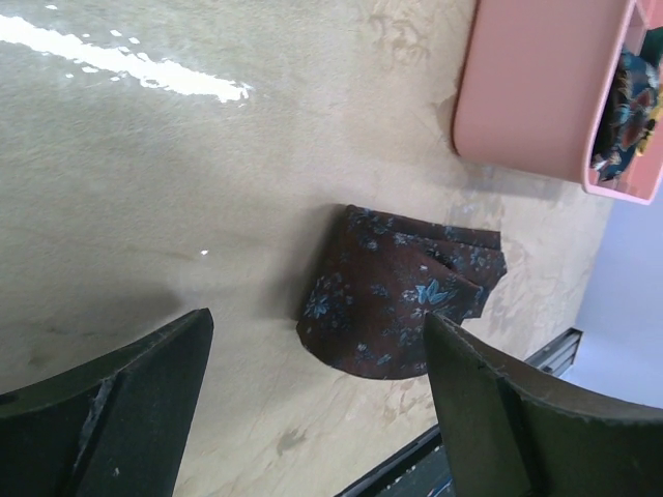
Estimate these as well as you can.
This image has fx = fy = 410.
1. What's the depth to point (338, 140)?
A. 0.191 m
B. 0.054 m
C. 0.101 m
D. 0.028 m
A. 0.191 m
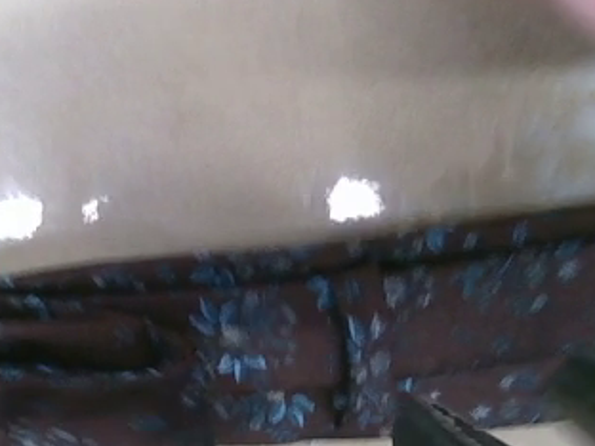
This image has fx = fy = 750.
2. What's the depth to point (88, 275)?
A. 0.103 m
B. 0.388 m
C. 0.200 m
C. 0.200 m
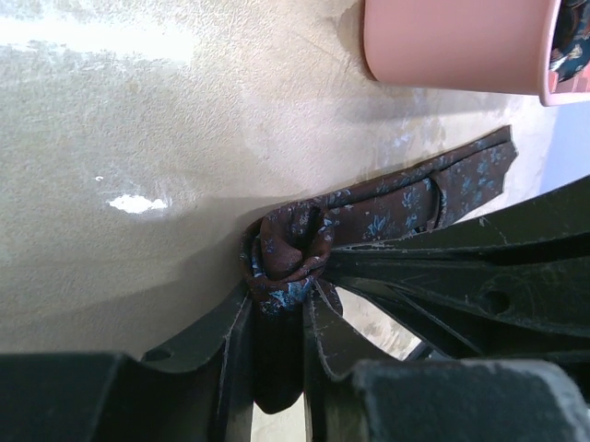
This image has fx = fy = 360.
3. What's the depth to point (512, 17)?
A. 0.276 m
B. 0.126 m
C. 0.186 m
B. 0.126 m
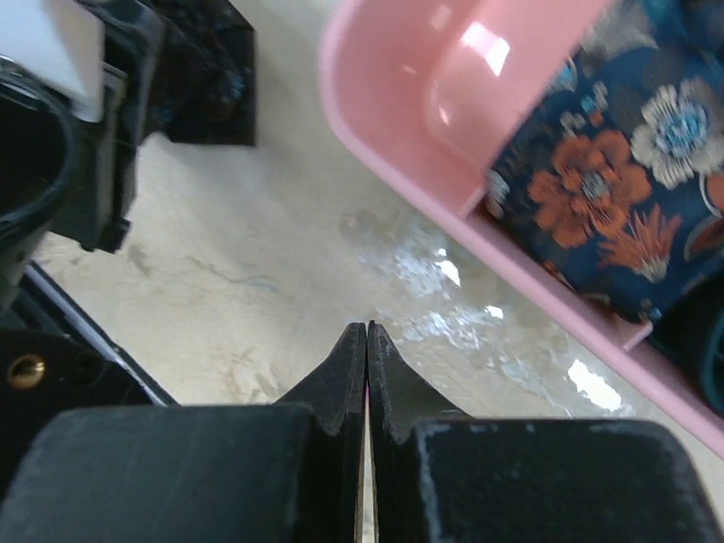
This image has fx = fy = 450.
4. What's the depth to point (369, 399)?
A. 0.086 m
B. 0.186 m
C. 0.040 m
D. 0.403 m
A. 0.086 m
